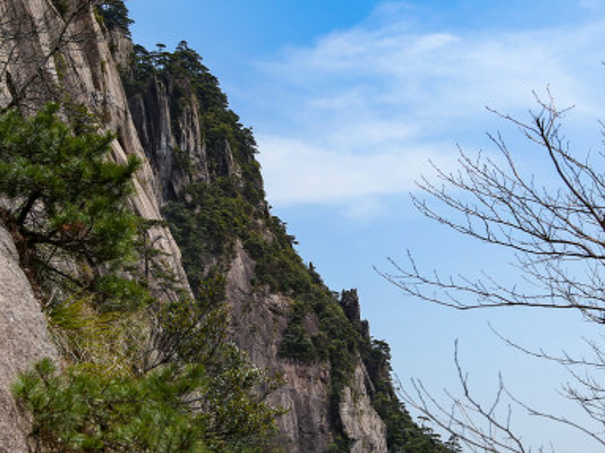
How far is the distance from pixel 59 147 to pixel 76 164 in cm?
31

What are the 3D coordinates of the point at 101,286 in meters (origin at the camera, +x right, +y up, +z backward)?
(-1.76, -0.54, -6.34)

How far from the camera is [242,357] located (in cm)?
1307

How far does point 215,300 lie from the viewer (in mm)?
14179

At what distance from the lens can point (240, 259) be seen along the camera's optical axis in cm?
4895

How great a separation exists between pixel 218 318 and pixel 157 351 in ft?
3.58

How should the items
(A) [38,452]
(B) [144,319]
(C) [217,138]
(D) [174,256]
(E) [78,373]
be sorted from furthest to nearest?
(C) [217,138]
(D) [174,256]
(B) [144,319]
(E) [78,373]
(A) [38,452]

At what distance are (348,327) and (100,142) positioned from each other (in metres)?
47.5

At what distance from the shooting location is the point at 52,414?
11.5 ft

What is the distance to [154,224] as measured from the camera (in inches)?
797

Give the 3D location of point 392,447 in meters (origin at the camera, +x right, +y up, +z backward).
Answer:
(6.73, -16.57, -52.18)

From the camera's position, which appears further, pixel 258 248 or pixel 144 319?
pixel 258 248

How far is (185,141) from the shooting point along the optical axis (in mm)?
53378

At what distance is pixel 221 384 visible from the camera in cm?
1027

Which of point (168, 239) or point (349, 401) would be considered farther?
point (349, 401)

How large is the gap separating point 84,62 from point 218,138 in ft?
123

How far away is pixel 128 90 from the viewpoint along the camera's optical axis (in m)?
50.9

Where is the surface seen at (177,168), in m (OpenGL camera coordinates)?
(-8.83, 4.04, -51.89)

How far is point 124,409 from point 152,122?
48201 mm

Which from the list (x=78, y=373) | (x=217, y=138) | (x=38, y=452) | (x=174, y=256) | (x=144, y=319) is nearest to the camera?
(x=38, y=452)

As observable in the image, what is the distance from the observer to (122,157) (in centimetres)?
2040

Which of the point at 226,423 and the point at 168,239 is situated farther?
the point at 168,239

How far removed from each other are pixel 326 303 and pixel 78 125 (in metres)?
42.5
